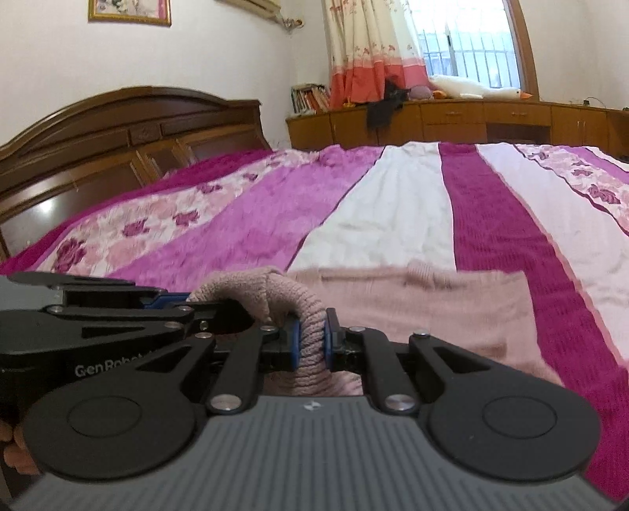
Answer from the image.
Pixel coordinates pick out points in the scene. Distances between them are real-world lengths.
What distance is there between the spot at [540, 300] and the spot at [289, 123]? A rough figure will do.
2.6 m

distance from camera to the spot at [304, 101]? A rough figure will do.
2.6 m

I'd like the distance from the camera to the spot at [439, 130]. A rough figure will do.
2.0 m

